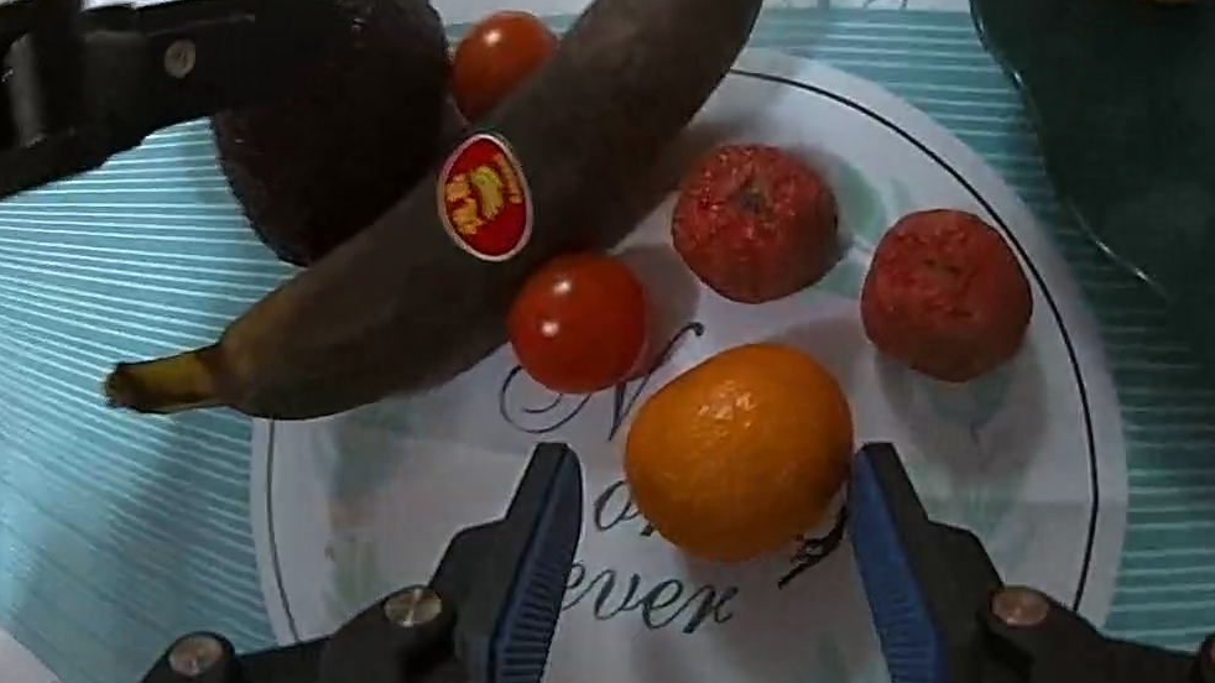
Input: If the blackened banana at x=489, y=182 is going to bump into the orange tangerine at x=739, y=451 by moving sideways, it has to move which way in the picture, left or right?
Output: right
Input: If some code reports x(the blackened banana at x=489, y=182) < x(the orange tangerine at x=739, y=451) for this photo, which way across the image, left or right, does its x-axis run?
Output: right
